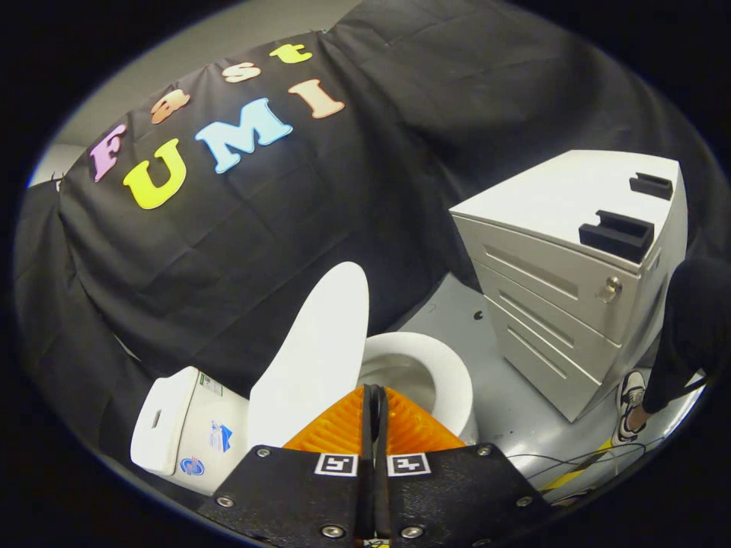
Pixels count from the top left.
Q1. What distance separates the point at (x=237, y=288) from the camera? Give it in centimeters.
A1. Estimated at 91.7 cm.

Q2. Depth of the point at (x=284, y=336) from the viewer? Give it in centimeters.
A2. The depth is 101.7 cm.

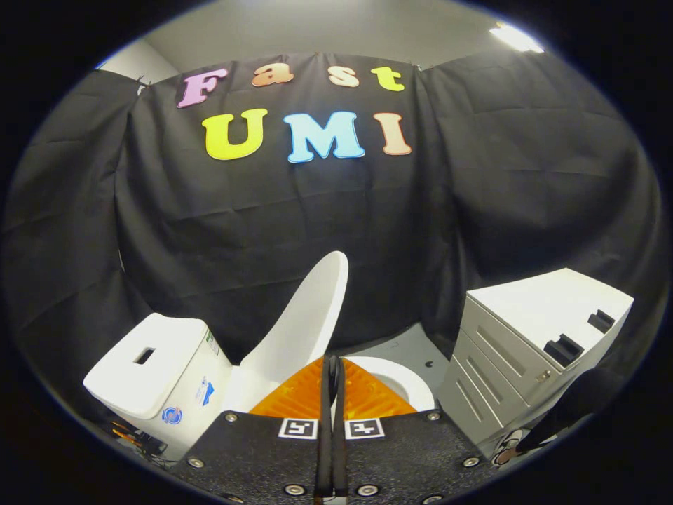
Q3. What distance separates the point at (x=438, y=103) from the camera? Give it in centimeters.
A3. Estimated at 98.6 cm.

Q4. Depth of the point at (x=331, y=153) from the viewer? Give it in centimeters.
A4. The depth is 98.9 cm.

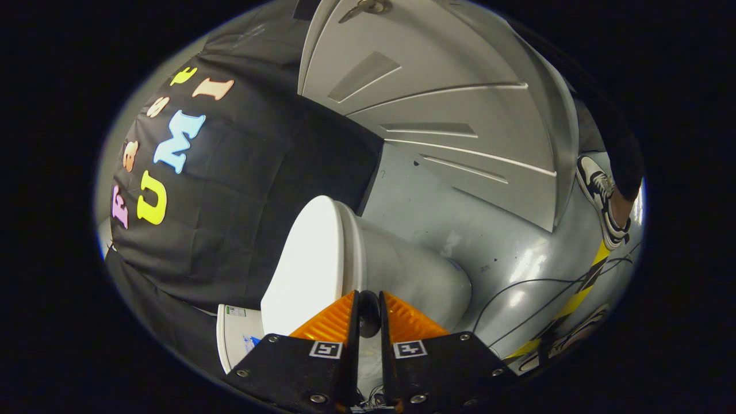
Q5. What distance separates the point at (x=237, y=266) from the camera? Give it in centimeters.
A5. Estimated at 81.9 cm.

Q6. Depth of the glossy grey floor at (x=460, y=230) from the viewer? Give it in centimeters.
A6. The depth is 51.2 cm.

